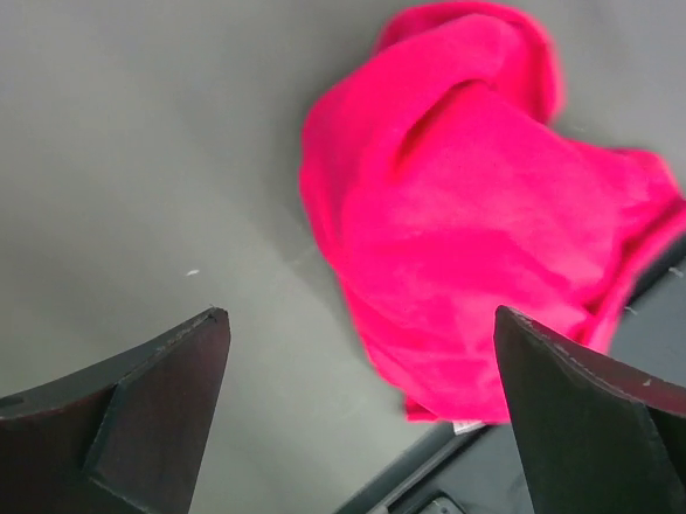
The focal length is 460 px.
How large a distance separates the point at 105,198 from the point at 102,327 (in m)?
0.088

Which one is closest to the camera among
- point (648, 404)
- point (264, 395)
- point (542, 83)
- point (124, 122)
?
point (648, 404)

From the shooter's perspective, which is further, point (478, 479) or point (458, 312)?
point (478, 479)

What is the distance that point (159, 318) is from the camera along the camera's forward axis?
31.8 centimetres

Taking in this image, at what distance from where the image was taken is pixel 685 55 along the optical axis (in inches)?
13.63

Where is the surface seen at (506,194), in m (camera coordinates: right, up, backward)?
(0.101, 0.038, -0.277)

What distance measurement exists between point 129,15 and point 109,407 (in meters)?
0.273

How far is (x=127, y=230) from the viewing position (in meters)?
0.301

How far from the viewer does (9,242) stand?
290 millimetres

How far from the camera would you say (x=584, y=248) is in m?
0.312

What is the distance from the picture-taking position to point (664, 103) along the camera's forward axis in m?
0.352

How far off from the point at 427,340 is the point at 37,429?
261 mm

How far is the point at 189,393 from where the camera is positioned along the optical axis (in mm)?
116

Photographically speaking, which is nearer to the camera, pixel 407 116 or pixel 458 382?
pixel 407 116

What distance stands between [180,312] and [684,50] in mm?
429

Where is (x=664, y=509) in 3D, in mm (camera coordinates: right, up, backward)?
(47, -37, -65)

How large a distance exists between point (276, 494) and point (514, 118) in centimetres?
32.8

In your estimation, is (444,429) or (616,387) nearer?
(616,387)

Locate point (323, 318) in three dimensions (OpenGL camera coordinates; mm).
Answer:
(-15, -46, -340)

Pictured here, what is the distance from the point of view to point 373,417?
36.6cm

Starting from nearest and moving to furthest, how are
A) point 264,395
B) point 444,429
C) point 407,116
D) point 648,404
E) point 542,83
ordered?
1. point 648,404
2. point 407,116
3. point 542,83
4. point 264,395
5. point 444,429

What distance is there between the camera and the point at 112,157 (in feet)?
0.952

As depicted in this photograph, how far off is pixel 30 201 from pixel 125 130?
0.073m
